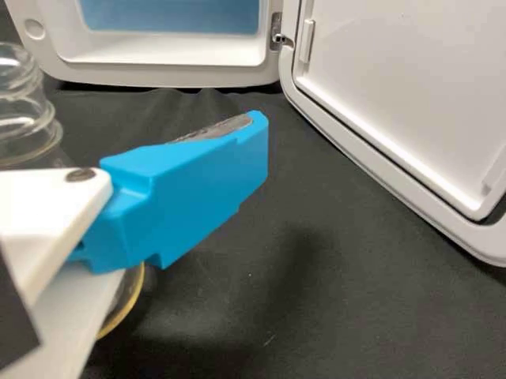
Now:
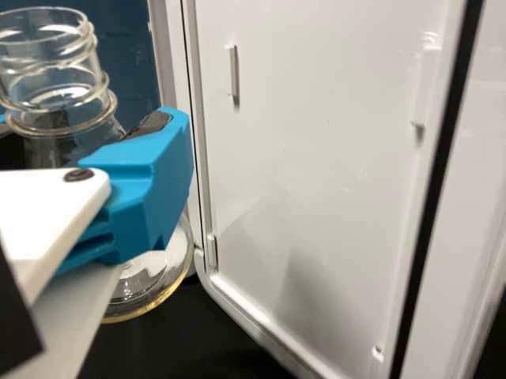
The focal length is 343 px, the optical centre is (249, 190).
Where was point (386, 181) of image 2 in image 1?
out of view
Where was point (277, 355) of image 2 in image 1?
[363, 158]
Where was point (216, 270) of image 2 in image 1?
[305, 70]
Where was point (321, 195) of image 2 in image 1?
out of view
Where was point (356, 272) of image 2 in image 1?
out of view
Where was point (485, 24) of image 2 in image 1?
out of view
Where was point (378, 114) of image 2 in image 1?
out of view
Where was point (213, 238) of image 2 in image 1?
[312, 21]
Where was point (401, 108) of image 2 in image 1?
out of view
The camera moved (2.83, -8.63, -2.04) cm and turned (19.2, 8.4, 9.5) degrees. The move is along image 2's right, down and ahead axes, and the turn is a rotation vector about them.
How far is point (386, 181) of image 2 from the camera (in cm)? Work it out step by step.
Same point in image 1: out of view, so can't triangulate
Depth ≈ 17.8 cm
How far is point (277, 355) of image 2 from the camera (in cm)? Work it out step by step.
Same point in image 1: (363, 158)
Lens distortion: small
Corrected for the turn = (363, 158) rotated by (-19.2, -8.4, -9.5) degrees = (313, 259)
Disparity in y = 259 − 355 = -96 px
Pixels from centre = 259 − 190 = 69 px
Depth = (focal length × move down − pixels from centre × move ahead) ÷ disparity = (343 × (-8.63) − 69 × (-2.04)) ÷ (-96) = (-2960.09 − (-140.76)) ÷ (-96) = -2819.33 ÷ (-96) = 29.4 cm
